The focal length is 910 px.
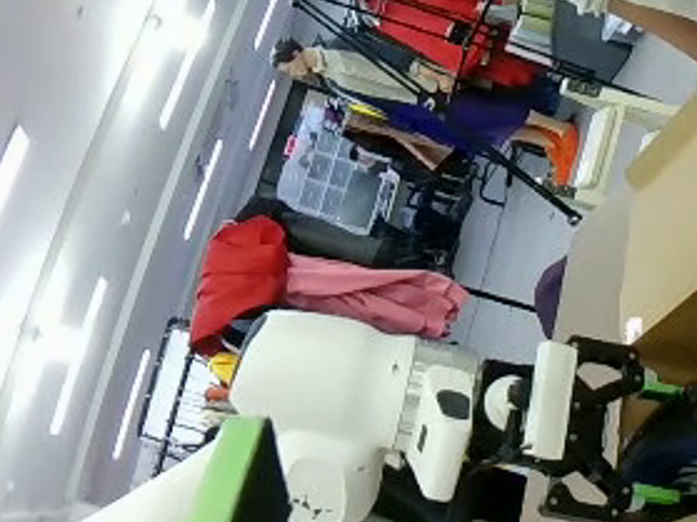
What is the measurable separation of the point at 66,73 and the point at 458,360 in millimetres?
3972

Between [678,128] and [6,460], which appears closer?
[678,128]

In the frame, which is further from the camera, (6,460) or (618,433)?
(6,460)

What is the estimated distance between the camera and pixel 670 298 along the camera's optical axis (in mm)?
715

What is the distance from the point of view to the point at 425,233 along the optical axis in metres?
5.716

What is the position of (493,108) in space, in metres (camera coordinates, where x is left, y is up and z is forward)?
(-0.715, 0.756, 4.408)

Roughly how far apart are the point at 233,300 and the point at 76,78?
247.4 cm

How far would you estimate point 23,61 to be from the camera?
367.8 cm

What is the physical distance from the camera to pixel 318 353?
66.5 centimetres

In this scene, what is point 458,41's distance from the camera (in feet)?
13.693

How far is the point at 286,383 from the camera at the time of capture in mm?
664

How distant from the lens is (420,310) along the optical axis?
2434 mm

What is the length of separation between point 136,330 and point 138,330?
2.1 cm

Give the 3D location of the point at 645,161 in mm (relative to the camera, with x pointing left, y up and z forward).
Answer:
(-293, 97, 857)

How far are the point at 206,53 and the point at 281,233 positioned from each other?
10.855 feet

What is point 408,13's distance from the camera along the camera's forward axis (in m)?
4.206

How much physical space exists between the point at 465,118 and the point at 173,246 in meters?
2.378

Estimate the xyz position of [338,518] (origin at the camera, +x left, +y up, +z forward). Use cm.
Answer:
(1.2, -19.8, 67.9)

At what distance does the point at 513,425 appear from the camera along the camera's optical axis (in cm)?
60.2

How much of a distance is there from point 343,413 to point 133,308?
546.9 cm
